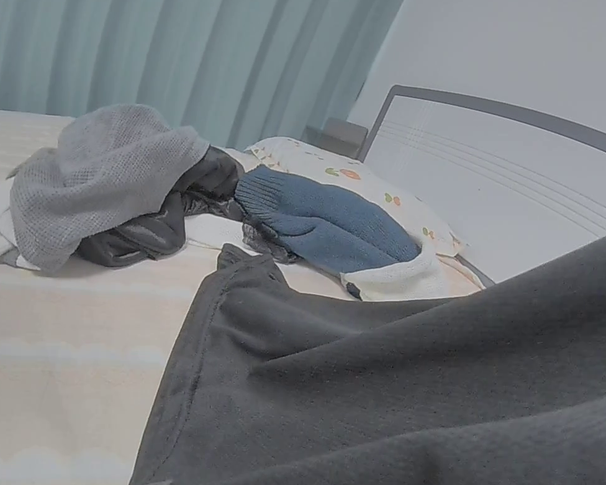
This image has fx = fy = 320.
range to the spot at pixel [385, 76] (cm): 137.7
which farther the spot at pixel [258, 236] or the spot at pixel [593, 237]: spot at pixel [593, 237]
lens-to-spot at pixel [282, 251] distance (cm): 39.7
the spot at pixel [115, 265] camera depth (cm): 25.8
